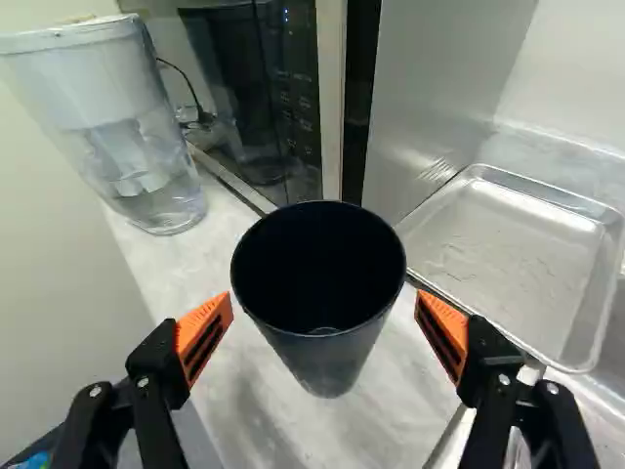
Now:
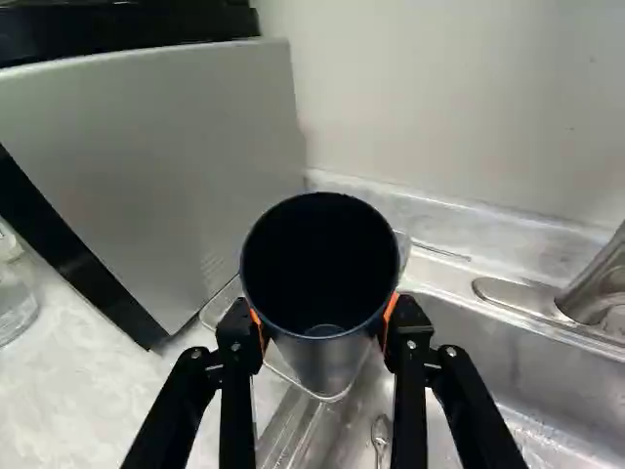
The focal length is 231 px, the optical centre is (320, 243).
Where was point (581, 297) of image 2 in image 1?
out of view
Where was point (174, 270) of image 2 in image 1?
[390, 186]
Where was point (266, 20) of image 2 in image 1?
out of view
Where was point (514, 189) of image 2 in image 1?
out of view
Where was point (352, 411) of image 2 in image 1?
hidden
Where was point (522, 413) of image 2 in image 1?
out of view
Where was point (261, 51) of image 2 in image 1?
out of view
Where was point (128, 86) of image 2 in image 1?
out of view
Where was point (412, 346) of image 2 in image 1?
on the gripper
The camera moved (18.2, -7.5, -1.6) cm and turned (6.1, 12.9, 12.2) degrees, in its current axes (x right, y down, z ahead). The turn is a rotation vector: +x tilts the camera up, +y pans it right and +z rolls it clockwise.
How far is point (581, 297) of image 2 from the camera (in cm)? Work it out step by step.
Match in image 1: out of view, so can't triangulate
Depth by eye ≈ 28.4 cm
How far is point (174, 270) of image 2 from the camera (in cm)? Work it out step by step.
Match in image 1: (390, 186)
Lens distortion: small
Without the rotation = (390, 186) rotated by (-6.1, -12.9, -12.2) degrees = (325, 206)
Shift in x = 325 - 174 = 151 px
Pixels from centre = 325 - 320 = 5 px
Depth = (focal length * move right - pixels from centre * move ahead) / shift = (231 * 18.2 - 5 * (-1.6)) / 151 = (4204.2 - (-8)) / 151 = 4212.2 / 151 = 27.9 cm
